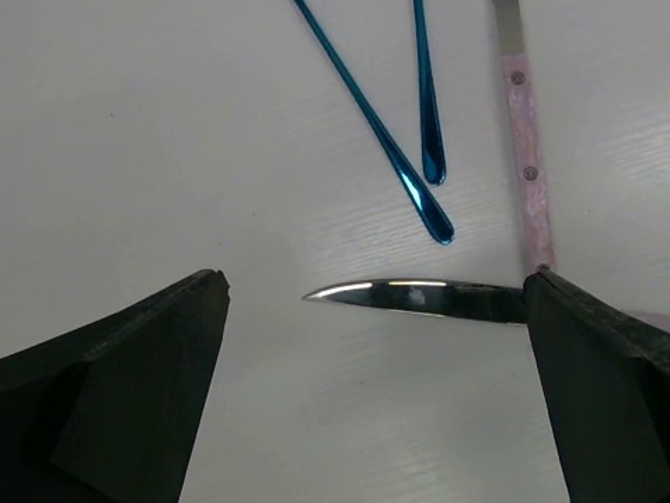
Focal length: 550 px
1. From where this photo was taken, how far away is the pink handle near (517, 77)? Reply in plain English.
From the look of it, the pink handle near (517, 77) is 26.3 cm from the camera.
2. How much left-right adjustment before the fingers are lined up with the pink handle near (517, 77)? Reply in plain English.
Measured sideways from the fingers, the position of the pink handle near (517, 77) is 6.5 cm to the right.
